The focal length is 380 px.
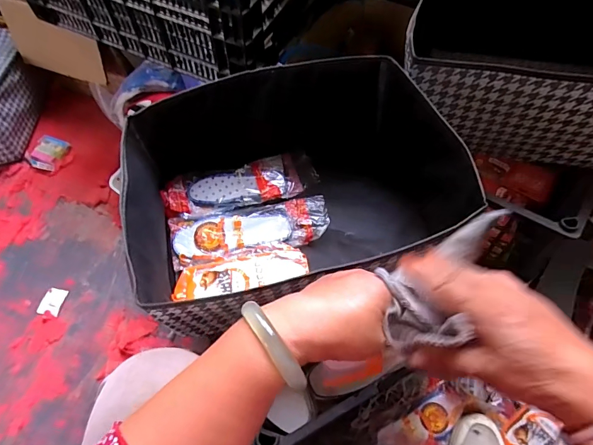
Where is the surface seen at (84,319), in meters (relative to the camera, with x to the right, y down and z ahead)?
(-0.495, 0.226, 0.896)

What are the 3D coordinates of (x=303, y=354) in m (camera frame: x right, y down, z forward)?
(0.005, 0.093, 0.270)

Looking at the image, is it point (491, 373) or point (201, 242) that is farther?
point (201, 242)

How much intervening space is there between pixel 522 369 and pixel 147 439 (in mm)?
248

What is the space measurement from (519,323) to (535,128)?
18.27 inches

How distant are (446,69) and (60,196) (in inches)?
40.24

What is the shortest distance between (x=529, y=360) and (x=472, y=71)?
0.46m

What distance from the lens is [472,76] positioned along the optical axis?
1.859 feet

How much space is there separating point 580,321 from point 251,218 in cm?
65.2

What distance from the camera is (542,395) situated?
0.24 meters

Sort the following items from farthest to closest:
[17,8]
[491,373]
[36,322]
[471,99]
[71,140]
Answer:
[71,140] → [17,8] → [36,322] → [471,99] → [491,373]

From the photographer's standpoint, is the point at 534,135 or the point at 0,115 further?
the point at 0,115

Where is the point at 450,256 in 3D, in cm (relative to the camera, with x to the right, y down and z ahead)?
(14.4, 3.2, 35.9)

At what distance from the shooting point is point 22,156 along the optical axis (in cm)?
116.0

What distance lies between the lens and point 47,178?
1.10 meters

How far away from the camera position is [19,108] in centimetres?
115.4

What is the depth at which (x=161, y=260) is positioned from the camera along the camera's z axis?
20.37 inches

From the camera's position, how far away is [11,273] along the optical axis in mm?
971

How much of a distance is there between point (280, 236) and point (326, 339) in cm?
36.6

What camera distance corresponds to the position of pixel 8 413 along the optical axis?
32.07 inches

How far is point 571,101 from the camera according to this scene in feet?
1.79

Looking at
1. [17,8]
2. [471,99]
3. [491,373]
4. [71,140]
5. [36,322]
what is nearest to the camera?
[491,373]

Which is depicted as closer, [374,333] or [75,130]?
[374,333]
